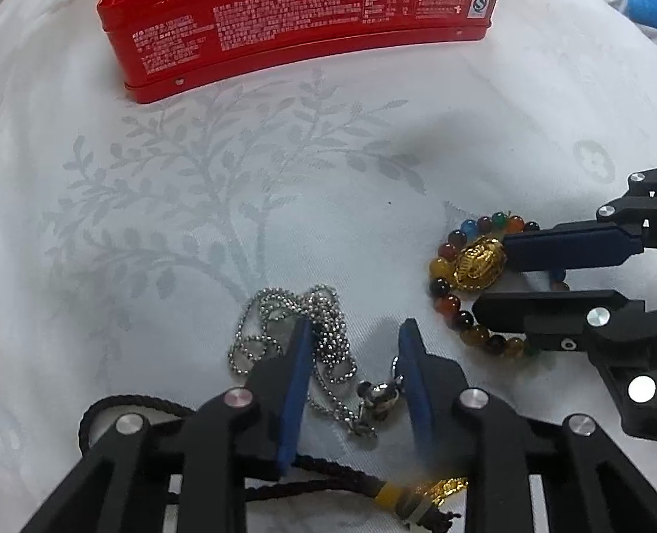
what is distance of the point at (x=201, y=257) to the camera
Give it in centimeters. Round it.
14 cm
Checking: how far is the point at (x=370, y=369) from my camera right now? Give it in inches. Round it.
5 in
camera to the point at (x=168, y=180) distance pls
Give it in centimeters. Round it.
16 cm
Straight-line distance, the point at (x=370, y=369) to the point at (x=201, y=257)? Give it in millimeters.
78 mm
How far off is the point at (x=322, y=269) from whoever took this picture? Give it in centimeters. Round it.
14 cm
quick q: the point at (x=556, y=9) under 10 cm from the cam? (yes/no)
no
